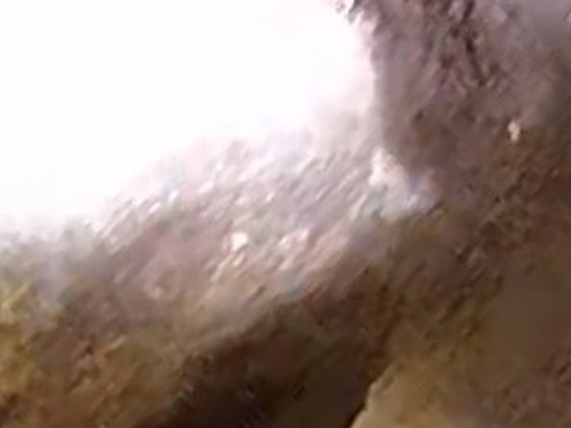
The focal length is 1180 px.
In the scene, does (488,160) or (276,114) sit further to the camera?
(488,160)

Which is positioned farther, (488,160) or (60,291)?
(488,160)

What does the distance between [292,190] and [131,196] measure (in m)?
0.063

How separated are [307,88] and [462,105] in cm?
8.1

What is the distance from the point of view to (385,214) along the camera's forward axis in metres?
0.474

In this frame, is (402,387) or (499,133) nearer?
(402,387)

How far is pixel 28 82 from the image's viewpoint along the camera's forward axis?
44.9 cm

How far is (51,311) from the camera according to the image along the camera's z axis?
443 millimetres

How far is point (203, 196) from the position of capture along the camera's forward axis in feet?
1.404

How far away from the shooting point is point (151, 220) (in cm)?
42.3

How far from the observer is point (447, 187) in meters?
0.483

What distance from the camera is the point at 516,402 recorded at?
424mm

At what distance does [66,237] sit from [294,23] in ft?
0.378

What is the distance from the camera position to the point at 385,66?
45.7 centimetres

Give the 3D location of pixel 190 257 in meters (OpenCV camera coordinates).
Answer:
(-0.036, 0.017, 0.447)

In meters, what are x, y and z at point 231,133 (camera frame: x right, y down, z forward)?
(-0.019, -0.029, 0.423)

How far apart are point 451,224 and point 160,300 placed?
12.3 cm

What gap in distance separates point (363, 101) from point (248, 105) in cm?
4.7

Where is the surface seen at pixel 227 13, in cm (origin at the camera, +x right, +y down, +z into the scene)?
(-2.1, -7.3, 43.1)

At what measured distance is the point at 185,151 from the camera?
0.417 m

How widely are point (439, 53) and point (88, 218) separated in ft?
0.534
